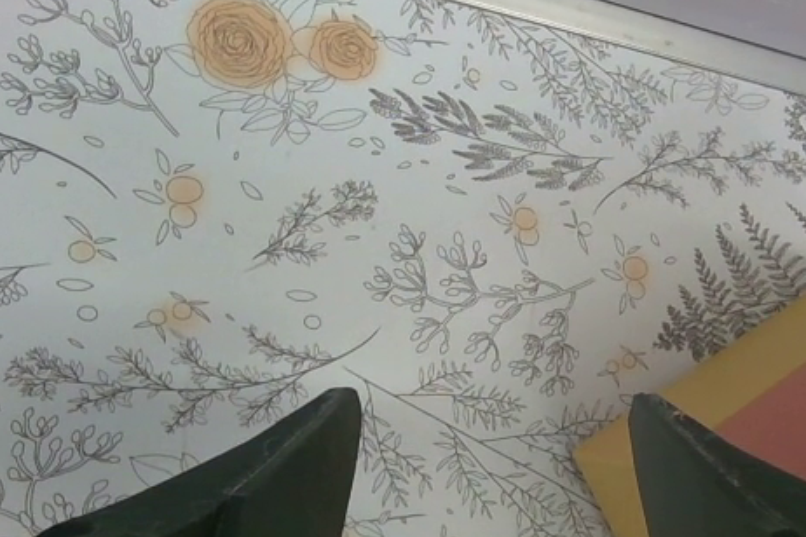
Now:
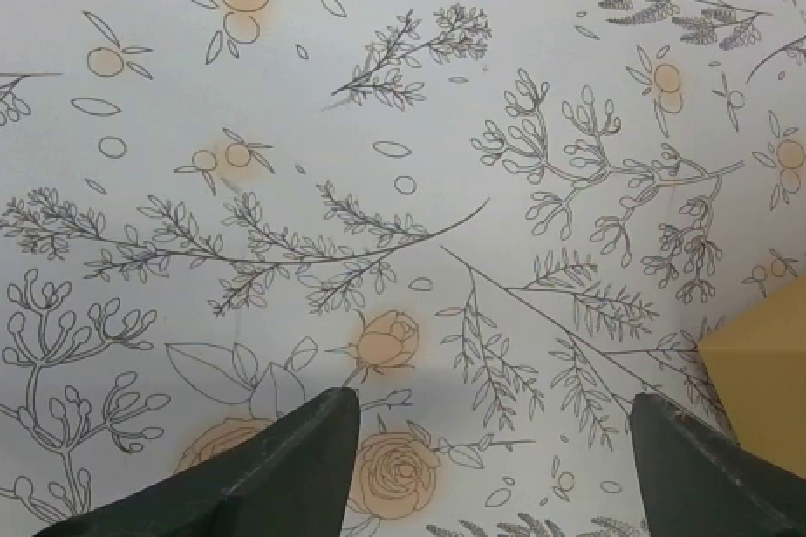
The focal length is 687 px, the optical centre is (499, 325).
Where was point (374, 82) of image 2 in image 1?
[285, 246]
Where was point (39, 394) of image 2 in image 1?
[35, 501]
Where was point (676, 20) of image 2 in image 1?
[530, 172]
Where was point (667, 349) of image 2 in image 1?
[534, 434]
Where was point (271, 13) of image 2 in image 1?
[205, 202]
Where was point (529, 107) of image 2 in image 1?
[410, 252]
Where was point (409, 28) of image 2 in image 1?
[312, 202]
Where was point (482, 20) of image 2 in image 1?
[370, 189]
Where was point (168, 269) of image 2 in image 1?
[130, 400]
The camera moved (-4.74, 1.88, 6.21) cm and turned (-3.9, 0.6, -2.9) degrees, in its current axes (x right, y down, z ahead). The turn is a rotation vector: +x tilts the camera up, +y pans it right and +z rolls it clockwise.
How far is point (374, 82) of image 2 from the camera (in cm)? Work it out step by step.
Same point in image 1: (285, 246)
Lens distortion: small
With the camera's turn undone = (285, 246) rotated by (3.9, -0.6, 2.9) degrees = (280, 187)
Disparity in y = 187 − 82 = 105 px
Pixels from centre = 187 − 325 = -138 px
Depth = (focal length × move down − pixels from centre × move ahead) / disparity = (687 × 1.88 − (-138) × 6.21) / 105 = (1291.56 − (-856.98)) / 105 = 2148.54 / 105 = 20.5 cm
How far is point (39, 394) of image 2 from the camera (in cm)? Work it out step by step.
Same point in image 1: (35, 501)
Lens distortion: small
With the camera's turn undone = (35, 501) rotated by (3.9, -0.6, 2.9) degrees = (24, 429)
Disparity in y = 429 − 394 = 35 px
Pixels from centre = 429 − 325 = 104 px
Depth = (focal length × move down − pixels from centre × move ahead) / disparity = (687 × 1.88 − 104 × 6.21) / 35 = (1291.56 − 645.84) / 35 = 645.72 / 35 = 18.4 cm
